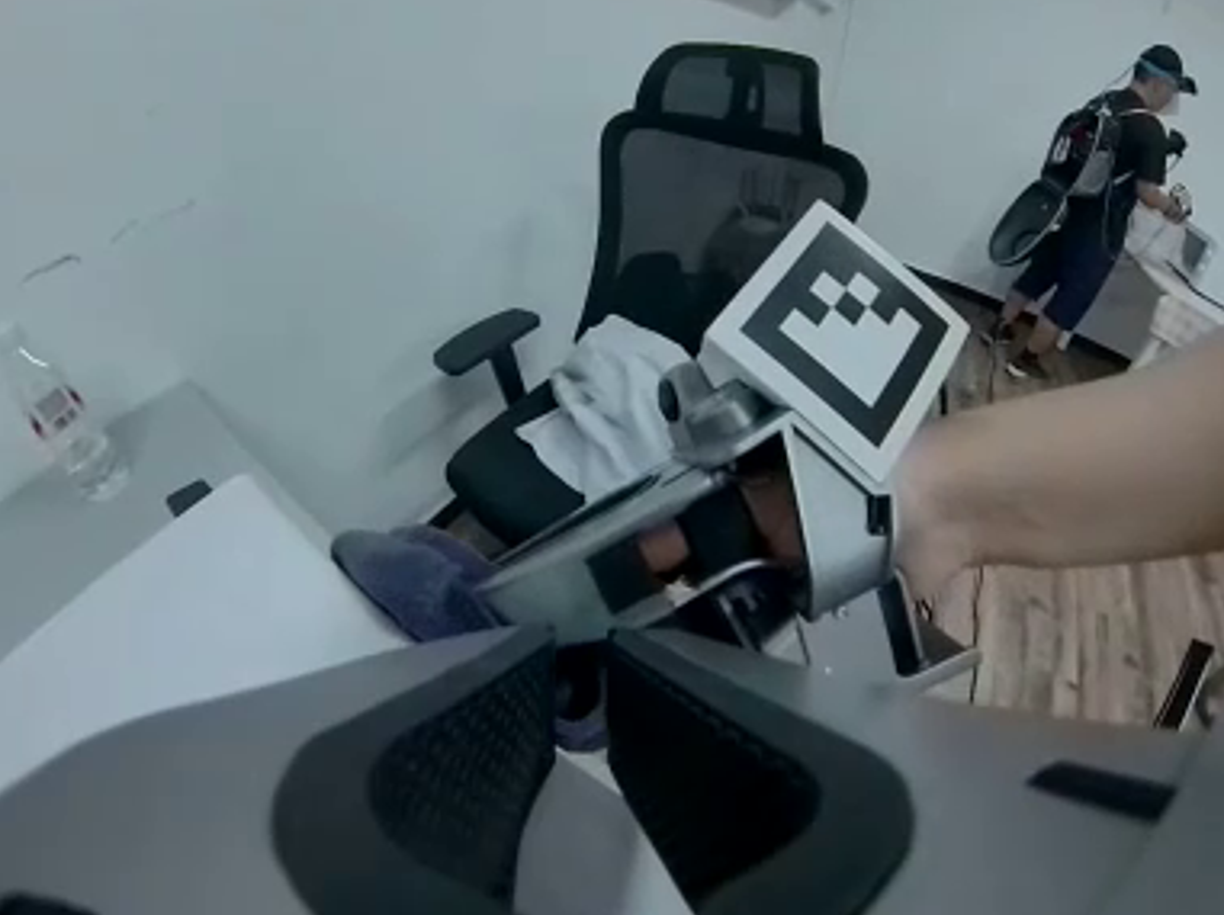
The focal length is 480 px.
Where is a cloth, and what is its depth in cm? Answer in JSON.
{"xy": [605, 438], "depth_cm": 92.5}
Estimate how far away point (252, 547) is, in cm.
13.2
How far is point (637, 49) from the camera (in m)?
1.155
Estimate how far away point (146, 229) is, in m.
0.477
